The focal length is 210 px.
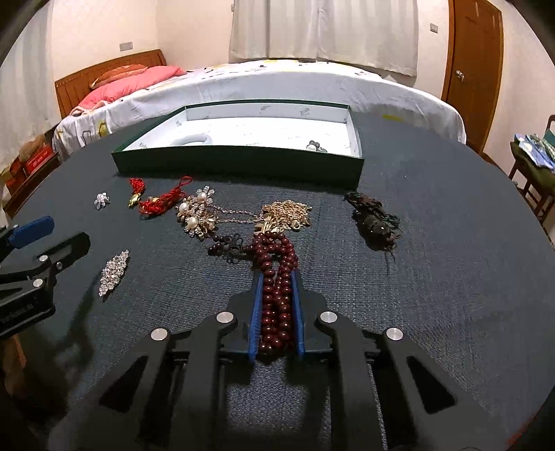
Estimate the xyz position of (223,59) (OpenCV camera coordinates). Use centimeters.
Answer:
(-51.3, -157.0, 155.2)

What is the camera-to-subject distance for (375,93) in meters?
0.452

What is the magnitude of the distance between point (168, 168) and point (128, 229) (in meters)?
0.094

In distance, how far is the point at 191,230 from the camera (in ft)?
0.517

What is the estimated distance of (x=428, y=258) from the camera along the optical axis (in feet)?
0.438

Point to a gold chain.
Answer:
[286,213]

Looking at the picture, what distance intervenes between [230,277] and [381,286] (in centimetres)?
9.8

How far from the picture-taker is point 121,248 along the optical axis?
0.149 meters

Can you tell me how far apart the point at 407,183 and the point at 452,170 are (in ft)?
0.439

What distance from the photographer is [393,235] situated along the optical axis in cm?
14.2

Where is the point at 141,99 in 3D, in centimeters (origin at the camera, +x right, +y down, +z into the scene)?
(-51.2, -46.6, 57.8)

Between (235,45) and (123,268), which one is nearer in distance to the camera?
(123,268)

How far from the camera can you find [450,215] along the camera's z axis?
167 mm

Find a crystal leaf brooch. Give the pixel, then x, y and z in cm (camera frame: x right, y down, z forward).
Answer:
(113, 272), at (-12.5, 3.8, 12.4)

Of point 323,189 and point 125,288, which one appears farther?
point 323,189

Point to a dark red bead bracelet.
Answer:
(274,253)

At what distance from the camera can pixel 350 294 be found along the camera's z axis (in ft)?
0.393

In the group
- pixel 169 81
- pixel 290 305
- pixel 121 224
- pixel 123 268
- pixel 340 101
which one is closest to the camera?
pixel 290 305

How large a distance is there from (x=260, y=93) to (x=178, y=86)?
29.8cm

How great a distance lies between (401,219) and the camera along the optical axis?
16.6 centimetres
